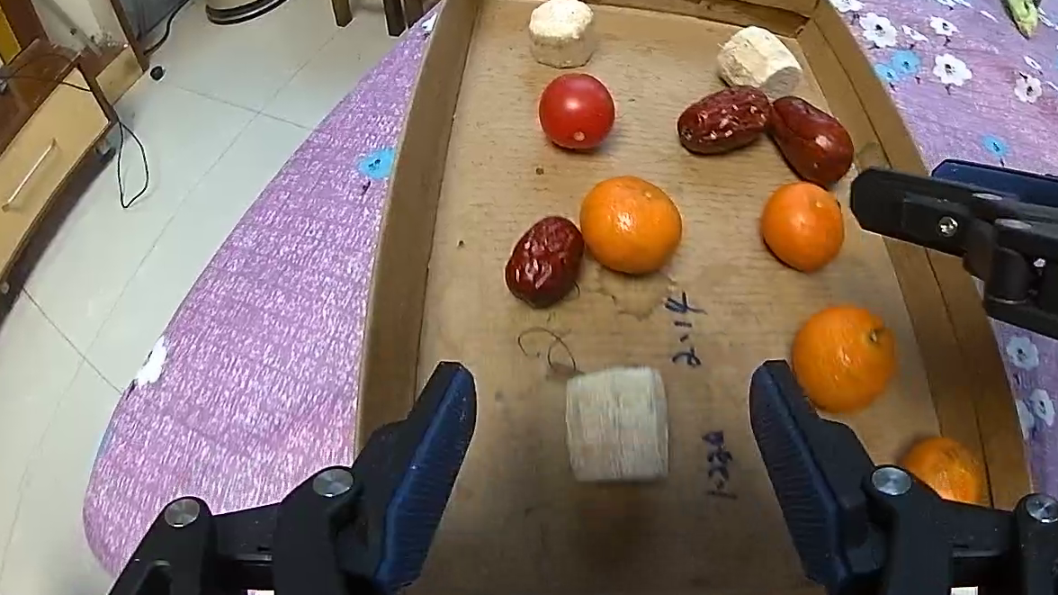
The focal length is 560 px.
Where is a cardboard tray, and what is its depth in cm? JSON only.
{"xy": [541, 557], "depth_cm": 13.7}
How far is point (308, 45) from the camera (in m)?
1.398
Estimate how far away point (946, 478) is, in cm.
14.1
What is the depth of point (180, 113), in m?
1.200
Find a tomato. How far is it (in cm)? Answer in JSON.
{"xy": [576, 106], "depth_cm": 20.6}
